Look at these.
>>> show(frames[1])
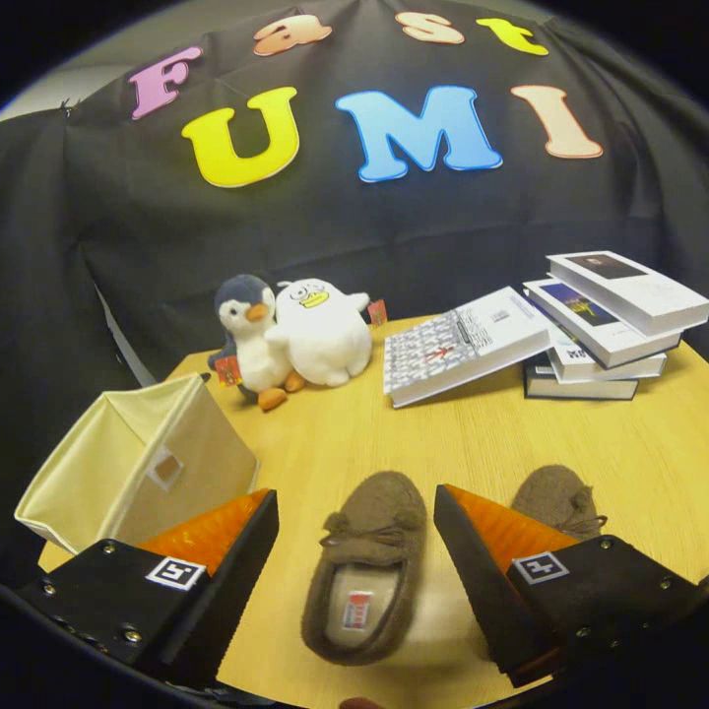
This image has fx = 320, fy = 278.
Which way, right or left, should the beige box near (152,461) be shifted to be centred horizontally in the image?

right

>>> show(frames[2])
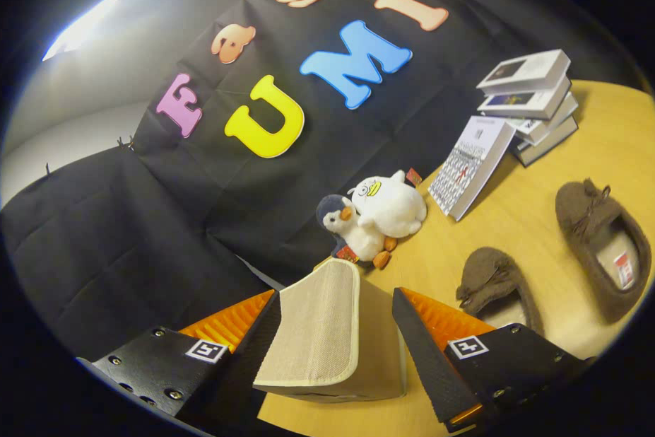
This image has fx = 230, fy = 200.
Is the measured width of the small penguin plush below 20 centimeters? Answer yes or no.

yes

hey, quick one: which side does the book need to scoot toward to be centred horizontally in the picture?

left

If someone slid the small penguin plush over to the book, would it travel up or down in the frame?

up

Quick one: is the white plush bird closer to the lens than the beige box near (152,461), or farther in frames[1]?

farther

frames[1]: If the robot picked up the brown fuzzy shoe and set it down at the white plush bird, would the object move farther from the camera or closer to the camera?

farther

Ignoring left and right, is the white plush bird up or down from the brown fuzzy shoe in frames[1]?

up

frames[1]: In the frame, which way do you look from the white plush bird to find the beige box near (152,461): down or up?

down

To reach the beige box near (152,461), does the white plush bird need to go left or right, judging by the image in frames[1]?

left

